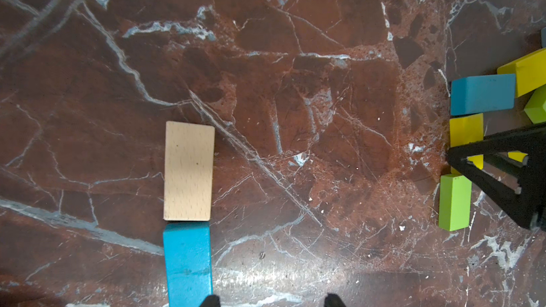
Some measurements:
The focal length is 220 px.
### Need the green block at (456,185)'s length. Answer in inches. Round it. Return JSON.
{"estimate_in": 2}

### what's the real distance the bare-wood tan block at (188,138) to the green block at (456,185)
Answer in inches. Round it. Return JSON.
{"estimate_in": 9}

